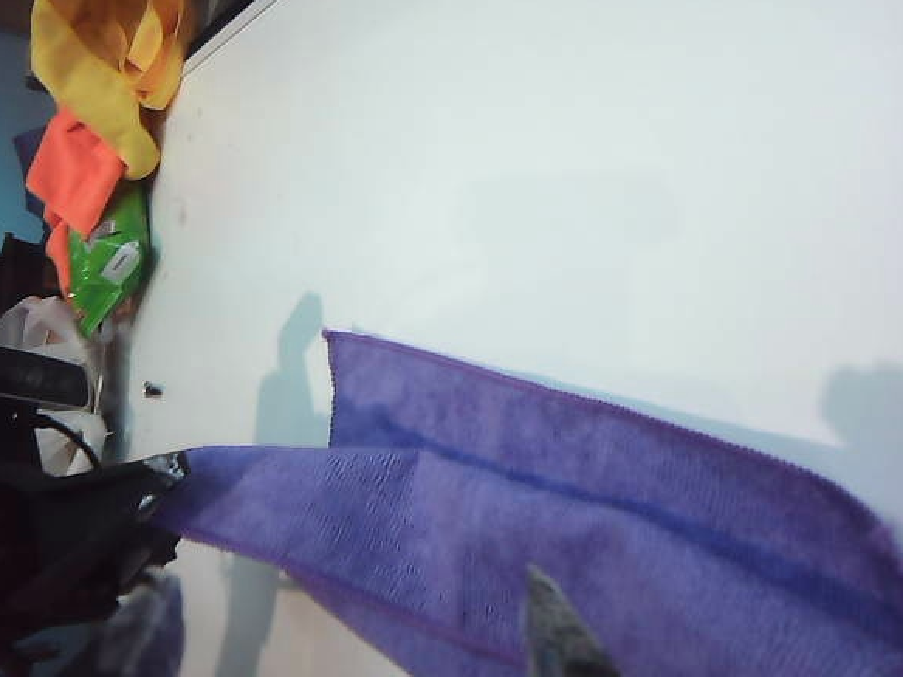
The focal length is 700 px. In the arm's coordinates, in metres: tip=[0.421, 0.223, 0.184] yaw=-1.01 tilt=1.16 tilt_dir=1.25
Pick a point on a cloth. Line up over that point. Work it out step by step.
Cloth: pixel (615, 491)
Spot straight below the gripper: (855, 542)
Gap right in the picture ≈ -0.074 m
Gap up in the picture ≈ 0.009 m
Picture right, in the arm's axes = (cos(yaw), sin(yaw)) = (cos(-1.01), sin(-1.01)) = (0.532, -0.847)
Picture up, in the arm's axes = (-sin(yaw), cos(yaw)) = (0.847, 0.532)
Move = gap right × picture right + gap up × picture up = -0.074 × (0.532, -0.847) + 0.009 × (0.847, 0.532) = (-0.032, 0.067) m
New position = tip + move = (0.421, 0.223) + (-0.032, 0.067) = (0.389, 0.290) m
Distance to move = √((-0.032)² + 0.067²) = 0.074 m
Lined up already (within 0.02 m)? 0.074 ≥ 0.02, so no
